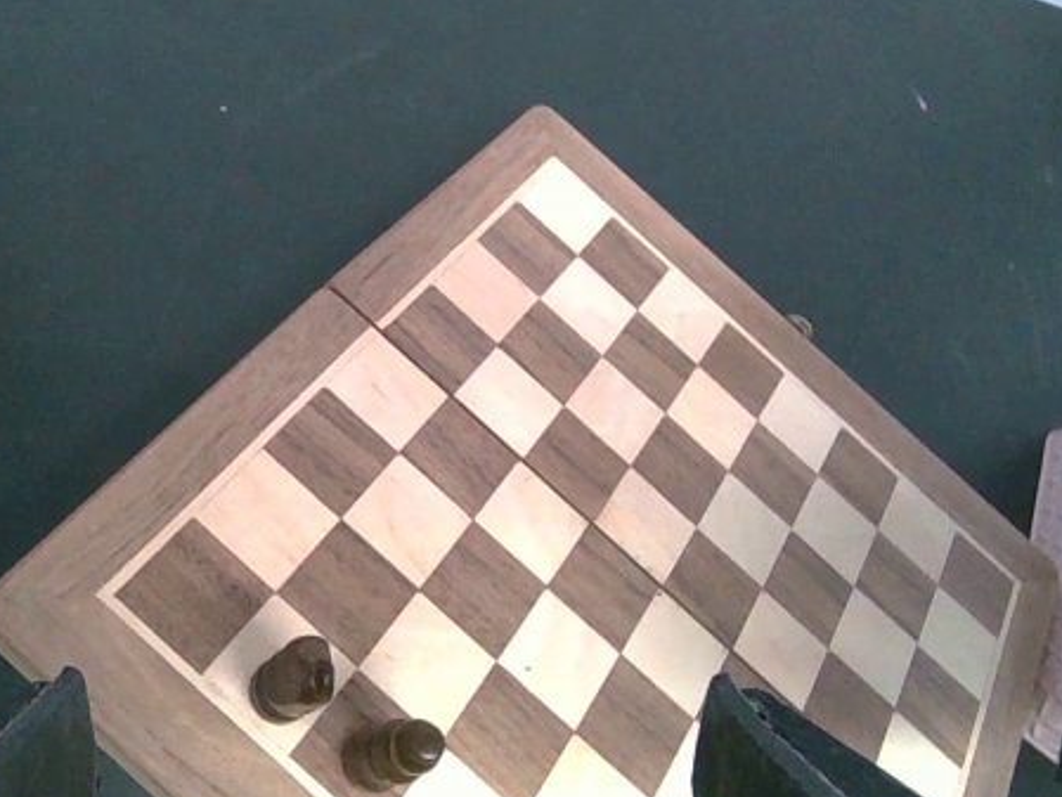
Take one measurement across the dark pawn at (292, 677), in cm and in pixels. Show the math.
Physical size ≈ 1.6 cm
Opposite edges: (279, 652), (309, 711)
Size in the image = √((309 - 279)² + (711 - 652)²) = 66 px
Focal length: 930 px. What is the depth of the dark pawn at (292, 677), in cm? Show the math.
Distance = focal length × physical size / size in the image = 930 × 1.6 / 66 = 22.5 cm
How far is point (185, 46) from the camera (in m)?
0.355
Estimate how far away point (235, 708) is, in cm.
23.7
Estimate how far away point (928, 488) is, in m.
0.366
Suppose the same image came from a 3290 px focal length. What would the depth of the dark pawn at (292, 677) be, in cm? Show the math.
Distance = focal length × physical size / size in the image = 3290 × 1.6 / 66 = 79.8 cm
